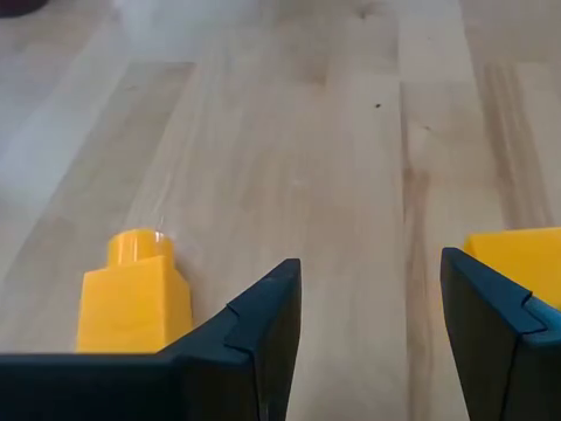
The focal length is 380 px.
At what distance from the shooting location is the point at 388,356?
143 mm

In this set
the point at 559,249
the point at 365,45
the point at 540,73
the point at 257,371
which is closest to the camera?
the point at 257,371

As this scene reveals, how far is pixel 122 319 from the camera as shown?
13.6cm

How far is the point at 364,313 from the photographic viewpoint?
154 mm

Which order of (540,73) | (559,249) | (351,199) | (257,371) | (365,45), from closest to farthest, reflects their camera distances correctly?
(257,371) → (559,249) → (351,199) → (540,73) → (365,45)

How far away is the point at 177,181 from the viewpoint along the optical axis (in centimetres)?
20.9

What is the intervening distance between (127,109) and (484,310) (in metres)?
0.240

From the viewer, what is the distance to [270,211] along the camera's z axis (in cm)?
19.0

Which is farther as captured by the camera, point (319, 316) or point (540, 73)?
point (540, 73)

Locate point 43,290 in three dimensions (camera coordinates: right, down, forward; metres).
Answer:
(-0.108, 0.037, 0.182)

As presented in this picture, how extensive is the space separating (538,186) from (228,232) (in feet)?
0.510

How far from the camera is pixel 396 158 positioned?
199 millimetres

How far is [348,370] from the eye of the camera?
14.3cm

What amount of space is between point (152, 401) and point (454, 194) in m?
0.175

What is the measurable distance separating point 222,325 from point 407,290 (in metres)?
0.109

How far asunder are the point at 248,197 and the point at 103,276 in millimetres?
77

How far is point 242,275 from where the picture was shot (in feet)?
0.566

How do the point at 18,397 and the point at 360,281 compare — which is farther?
the point at 360,281

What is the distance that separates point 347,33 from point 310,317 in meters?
0.209

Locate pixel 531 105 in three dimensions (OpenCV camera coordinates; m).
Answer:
(0.147, -0.062, 0.208)

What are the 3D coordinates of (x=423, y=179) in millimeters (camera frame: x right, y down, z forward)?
(74, -16, 189)

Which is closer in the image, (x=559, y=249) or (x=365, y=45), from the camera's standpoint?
(x=559, y=249)

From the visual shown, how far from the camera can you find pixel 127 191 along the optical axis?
0.211 m
